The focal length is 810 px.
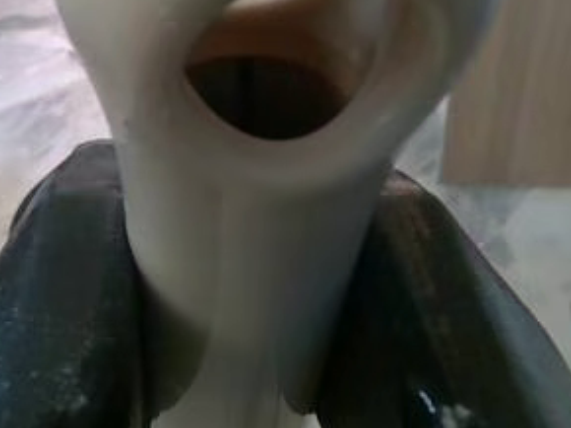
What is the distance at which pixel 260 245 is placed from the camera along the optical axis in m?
0.063

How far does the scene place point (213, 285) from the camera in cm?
6.6

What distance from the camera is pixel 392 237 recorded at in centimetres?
7.6

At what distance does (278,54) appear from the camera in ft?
0.213

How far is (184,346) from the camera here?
0.240 feet

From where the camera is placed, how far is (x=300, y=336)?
0.074 meters

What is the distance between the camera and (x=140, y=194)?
0.206ft
